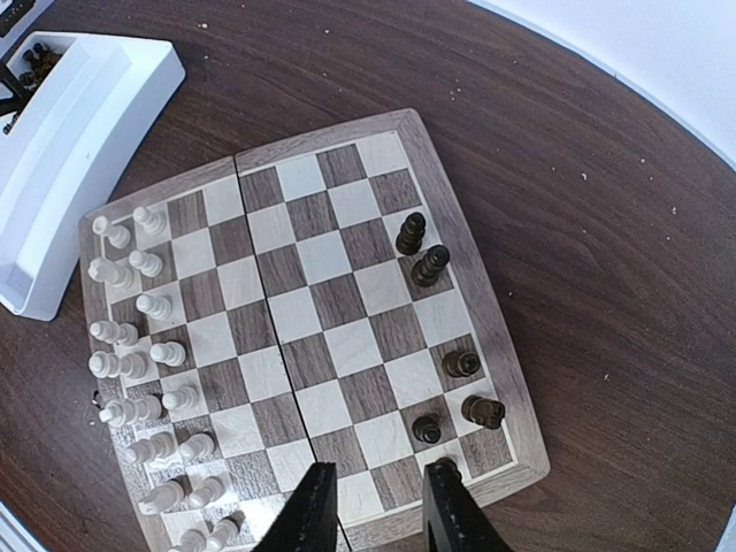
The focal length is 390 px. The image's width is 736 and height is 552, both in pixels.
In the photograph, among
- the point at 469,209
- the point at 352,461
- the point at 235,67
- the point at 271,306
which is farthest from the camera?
the point at 235,67

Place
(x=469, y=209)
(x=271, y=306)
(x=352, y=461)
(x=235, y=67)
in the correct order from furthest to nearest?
(x=235, y=67)
(x=469, y=209)
(x=271, y=306)
(x=352, y=461)

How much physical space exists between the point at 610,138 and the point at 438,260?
0.853 feet

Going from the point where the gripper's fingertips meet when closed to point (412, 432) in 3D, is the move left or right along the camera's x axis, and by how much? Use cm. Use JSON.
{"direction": "right", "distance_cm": 2.2}

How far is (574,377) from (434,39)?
1.094 feet

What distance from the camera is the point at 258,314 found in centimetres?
24.1

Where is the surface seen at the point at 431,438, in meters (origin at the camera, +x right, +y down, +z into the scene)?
(0.034, 0.098, 0.214)

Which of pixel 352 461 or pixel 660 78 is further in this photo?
pixel 660 78

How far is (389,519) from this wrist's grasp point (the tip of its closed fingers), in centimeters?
15.7

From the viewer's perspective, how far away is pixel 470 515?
0.216ft

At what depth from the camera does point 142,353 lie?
0.231m

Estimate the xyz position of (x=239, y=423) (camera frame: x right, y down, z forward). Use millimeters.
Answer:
(-84, 95, 224)

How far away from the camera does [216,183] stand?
0.857 ft

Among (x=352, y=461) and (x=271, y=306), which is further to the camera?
(x=271, y=306)

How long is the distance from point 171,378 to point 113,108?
0.896ft

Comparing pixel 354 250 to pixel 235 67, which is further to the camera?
pixel 235 67

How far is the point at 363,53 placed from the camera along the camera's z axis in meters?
0.328

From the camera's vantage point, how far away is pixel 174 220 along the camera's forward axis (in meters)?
0.254

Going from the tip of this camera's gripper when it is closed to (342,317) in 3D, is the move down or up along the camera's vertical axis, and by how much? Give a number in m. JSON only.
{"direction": "up", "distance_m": 0.026}

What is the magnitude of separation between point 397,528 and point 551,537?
0.131 m

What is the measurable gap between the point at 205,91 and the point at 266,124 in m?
0.079

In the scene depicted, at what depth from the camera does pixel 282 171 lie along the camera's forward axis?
26.6 cm

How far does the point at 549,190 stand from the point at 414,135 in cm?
12.4

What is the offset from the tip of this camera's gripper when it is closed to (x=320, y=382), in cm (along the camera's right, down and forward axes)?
(-3.5, 1.3, 14.0)

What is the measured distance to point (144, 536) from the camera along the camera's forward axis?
21.8 centimetres

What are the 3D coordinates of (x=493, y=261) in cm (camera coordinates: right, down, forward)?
(9.0, -0.8, 28.3)

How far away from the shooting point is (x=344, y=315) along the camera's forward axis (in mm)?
244
